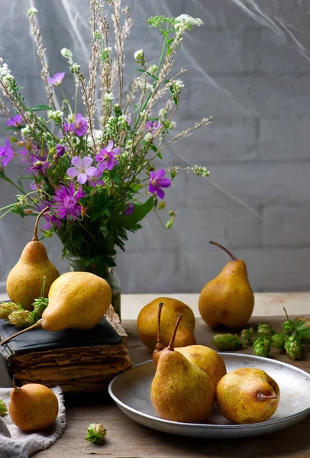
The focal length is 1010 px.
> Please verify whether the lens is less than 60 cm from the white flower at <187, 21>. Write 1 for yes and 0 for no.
0
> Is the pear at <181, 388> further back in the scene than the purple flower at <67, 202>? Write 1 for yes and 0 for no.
0
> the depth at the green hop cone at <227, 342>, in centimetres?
125.3 cm
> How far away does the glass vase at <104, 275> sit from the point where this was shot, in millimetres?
1264 mm
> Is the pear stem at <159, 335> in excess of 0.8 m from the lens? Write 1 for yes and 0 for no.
1
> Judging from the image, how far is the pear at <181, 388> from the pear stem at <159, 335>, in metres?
0.076 m
